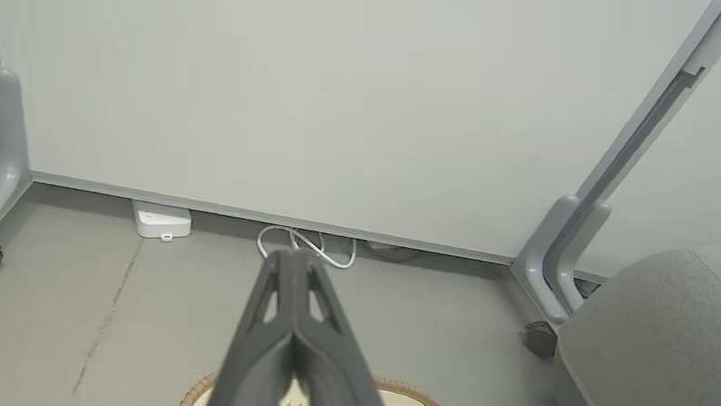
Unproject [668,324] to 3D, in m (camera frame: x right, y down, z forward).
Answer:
(0.356, 0.141, 0.546)

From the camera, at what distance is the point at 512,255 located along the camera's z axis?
93.9cm

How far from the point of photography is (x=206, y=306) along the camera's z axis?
0.665 metres

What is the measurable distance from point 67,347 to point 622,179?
94.4 centimetres

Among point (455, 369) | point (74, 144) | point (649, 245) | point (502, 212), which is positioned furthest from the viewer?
point (649, 245)

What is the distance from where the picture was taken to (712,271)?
1.825ft

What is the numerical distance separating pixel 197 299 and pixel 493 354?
0.518m

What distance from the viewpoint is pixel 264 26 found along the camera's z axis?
61.2 cm

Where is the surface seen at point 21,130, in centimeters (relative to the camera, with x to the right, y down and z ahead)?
(-51.3, -11.3, 62.2)

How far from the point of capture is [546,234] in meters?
0.911

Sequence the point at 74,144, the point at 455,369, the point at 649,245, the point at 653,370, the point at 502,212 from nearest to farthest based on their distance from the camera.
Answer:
the point at 653,370 < the point at 74,144 < the point at 455,369 < the point at 502,212 < the point at 649,245

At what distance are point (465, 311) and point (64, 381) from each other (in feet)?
2.235

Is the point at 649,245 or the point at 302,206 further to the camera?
the point at 649,245

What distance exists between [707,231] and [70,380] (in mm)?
1169

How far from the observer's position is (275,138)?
707 mm

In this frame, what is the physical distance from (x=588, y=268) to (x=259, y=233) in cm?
69.9

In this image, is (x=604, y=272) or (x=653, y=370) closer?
(x=653, y=370)

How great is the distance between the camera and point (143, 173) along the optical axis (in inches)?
27.62

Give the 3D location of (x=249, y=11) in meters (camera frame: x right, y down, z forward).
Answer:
(-0.148, -0.256, 0.599)

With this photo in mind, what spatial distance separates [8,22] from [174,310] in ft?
1.496

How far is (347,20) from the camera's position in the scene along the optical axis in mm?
628

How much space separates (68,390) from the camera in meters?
0.484

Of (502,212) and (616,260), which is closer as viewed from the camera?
(502,212)
